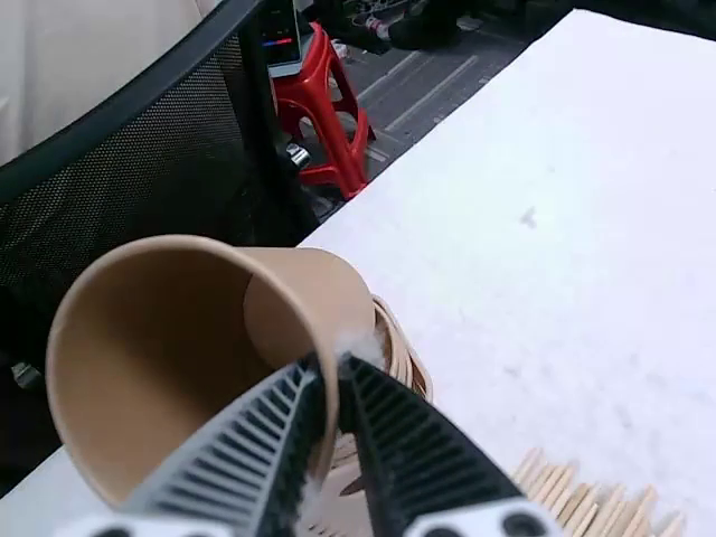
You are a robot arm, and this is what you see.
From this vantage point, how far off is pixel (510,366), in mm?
345 millimeters

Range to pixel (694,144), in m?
0.400 meters

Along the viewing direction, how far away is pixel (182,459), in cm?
9.4 centimeters

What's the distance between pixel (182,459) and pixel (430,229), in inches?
13.4 inches

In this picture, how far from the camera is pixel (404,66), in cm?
133.4 centimeters

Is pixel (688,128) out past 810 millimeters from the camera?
No

